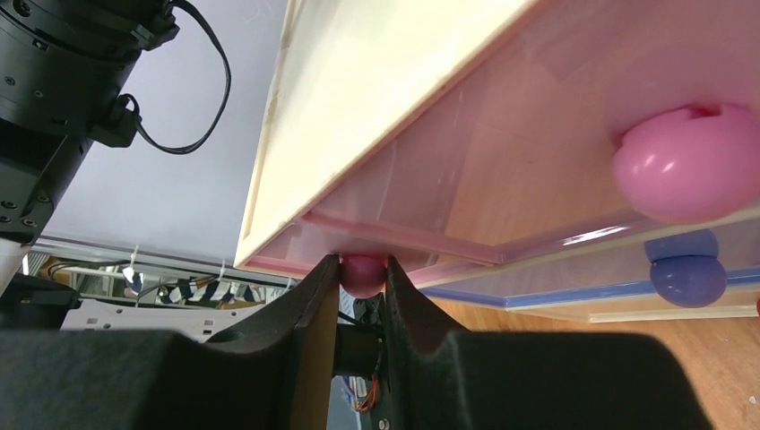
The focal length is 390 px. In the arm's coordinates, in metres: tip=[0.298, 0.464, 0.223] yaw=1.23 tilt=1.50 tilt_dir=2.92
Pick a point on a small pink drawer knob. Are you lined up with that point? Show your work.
Small pink drawer knob: pixel (363, 279)
Going straight down, the gripper lands at: (361, 263)
Gap right in the picture ≈ 0.009 m
Gap up in the picture ≈ -0.012 m
Picture right, in the arm's axes = (cos(yaw), sin(yaw)) = (cos(1.23), sin(1.23)) = (0.334, 0.942)
Picture up, in the arm's axes = (-sin(yaw), cos(yaw)) = (-0.942, 0.334)
Move = gap right * picture right + gap up * picture up = 0.009 * (0.334, 0.942) + (-0.012) * (-0.942, 0.334) = (0.014, 0.004) m
New position = tip + move = (0.298, 0.464) + (0.014, 0.004) = (0.312, 0.468) m
Distance to move = sqrt(0.014^2 + 0.004^2) = 0.015 m
Lined up (within 0.02 m)? 0.015 < 0.02, so yes
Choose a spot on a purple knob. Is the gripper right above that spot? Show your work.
Purple knob: pixel (688, 279)
Going straight down, the gripper lands at: (361, 263)
Gap right in the picture ≈ 0.075 m
Gap up in the picture ≈ -0.017 m
Picture right, in the arm's axes = (cos(yaw), sin(yaw)) = (cos(1.23), sin(1.23)) = (0.334, 0.942)
Picture up, in the arm's axes = (-sin(yaw), cos(yaw)) = (-0.942, 0.334)
Move = gap right * picture right + gap up * picture up = 0.075 * (0.334, 0.942) + (-0.017) * (-0.942, 0.334) = (0.041, 0.065) m
New position = tip + move = (0.298, 0.464) + (0.041, 0.065) = (0.339, 0.529) m
Distance to move = sqrt(0.041^2 + 0.065^2) = 0.077 m
Lined up (within 0.02 m)? 0.077 >= 0.02, so no
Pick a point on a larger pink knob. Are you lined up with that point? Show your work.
Larger pink knob: pixel (685, 161)
Going straight down, the gripper lands at: (361, 263)
Gap right in the picture ≈ 0.104 m
Gap up in the picture ≈ -0.022 m, ignoring height (the point only appears above the landing spot because of the viewpoint)
Picture right, in the arm's axes = (cos(yaw), sin(yaw)) = (cos(1.23), sin(1.23)) = (0.334, 0.942)
Picture up, in the arm's axes = (-sin(yaw), cos(yaw)) = (-0.942, 0.334)
Move = gap right * picture right + gap up * picture up = 0.104 * (0.334, 0.942) + (-0.022) * (-0.942, 0.334) = (0.055, 0.091) m
New position = tip + move = (0.298, 0.464) + (0.055, 0.091) = (0.353, 0.555) m
Distance to move = sqrt(0.055^2 + 0.091^2) = 0.106 m
Lined up (within 0.02 m)? 0.106 >= 0.02, so no
